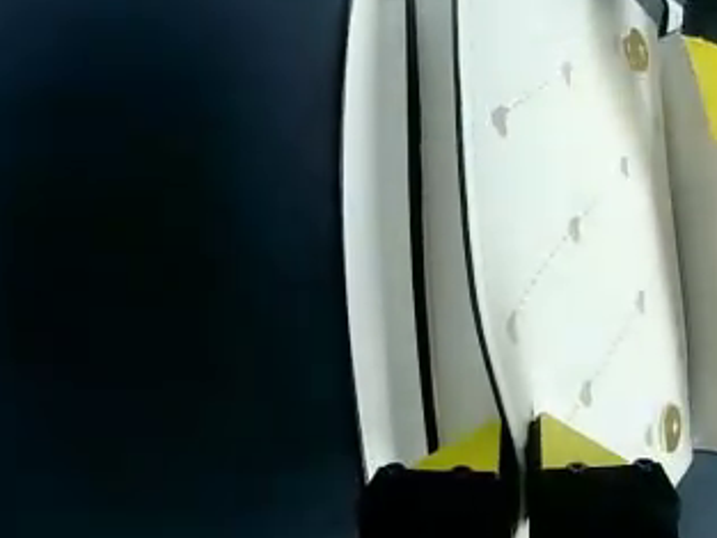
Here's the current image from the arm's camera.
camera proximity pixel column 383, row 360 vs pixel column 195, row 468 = Pixel column 195, row 468.
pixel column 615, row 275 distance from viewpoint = 13.4 cm.
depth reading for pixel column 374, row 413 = 14.1 cm.
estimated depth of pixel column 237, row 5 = 13.7 cm.
